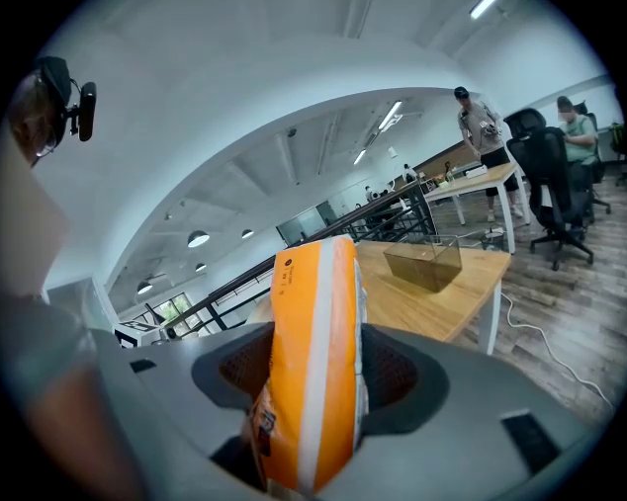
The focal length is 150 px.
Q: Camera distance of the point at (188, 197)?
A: approximately 329 centimeters
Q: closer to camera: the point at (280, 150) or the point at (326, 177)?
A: the point at (280, 150)
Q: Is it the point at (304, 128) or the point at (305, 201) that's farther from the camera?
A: the point at (305, 201)
